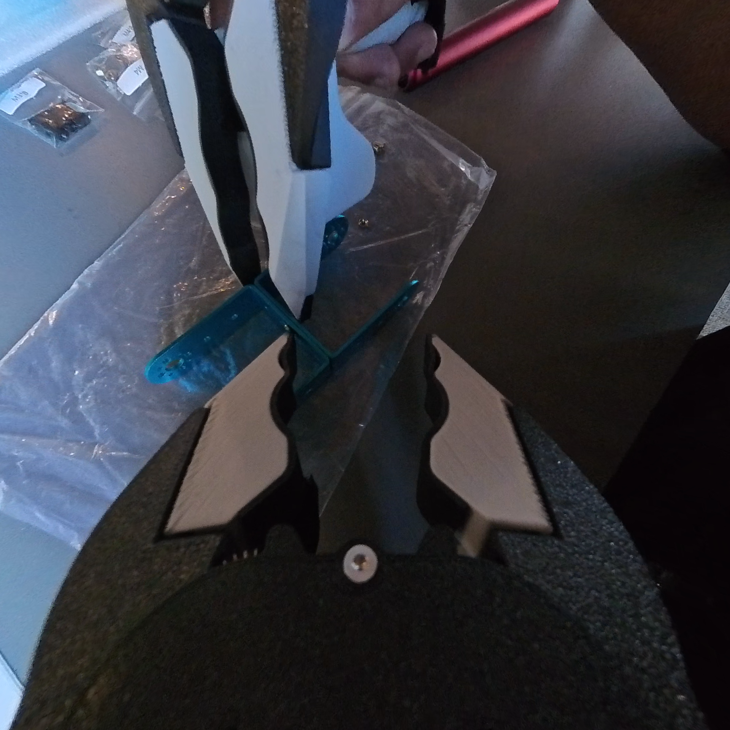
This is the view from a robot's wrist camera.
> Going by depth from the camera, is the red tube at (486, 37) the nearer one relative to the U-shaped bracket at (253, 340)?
no
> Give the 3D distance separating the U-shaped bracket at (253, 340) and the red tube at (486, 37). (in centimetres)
about 28.4 centimetres
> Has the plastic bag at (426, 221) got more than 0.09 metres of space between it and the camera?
yes
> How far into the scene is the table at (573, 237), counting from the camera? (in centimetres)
about 20.0 centimetres
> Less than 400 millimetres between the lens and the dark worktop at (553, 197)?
yes
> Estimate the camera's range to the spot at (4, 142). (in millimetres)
about 187 millimetres
